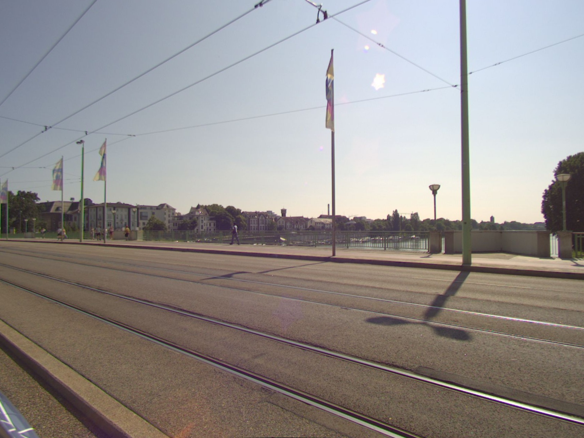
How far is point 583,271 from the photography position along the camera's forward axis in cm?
1127

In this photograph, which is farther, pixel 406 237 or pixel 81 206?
pixel 81 206

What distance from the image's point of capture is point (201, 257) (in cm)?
1986

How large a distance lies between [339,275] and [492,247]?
11390 mm

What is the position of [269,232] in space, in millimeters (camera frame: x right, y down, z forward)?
(-1649, 980, 26786)

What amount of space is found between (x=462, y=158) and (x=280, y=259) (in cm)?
951

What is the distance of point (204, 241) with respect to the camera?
31.9 meters

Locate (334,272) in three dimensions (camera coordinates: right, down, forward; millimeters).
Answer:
(1437, 1756, 12368)

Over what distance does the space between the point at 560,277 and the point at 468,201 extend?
12.4ft

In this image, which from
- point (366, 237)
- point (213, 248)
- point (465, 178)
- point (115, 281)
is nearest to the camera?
point (115, 281)

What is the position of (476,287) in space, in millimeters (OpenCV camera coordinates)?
(4498, 1617, 8949)

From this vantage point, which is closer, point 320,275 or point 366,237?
point 320,275

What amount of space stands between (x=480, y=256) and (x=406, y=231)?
4510 millimetres

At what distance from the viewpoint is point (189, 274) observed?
10823mm

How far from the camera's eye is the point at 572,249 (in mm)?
15332

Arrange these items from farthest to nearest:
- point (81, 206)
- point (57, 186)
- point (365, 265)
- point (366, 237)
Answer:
point (57, 186) → point (81, 206) → point (366, 237) → point (365, 265)

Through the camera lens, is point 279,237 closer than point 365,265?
No

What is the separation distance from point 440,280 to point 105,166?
33.9 m

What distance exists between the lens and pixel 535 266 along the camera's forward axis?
1257cm

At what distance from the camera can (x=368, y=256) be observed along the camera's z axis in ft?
57.1

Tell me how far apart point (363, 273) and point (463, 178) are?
18.0 feet

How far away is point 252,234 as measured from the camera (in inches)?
1106

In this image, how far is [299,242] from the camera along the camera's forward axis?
25001 mm
